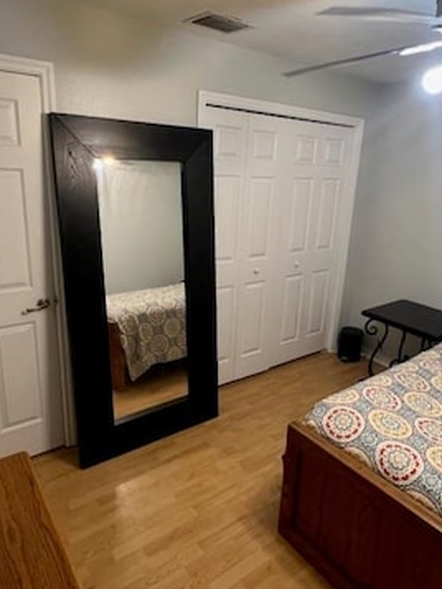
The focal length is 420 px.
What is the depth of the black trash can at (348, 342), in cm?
364.5
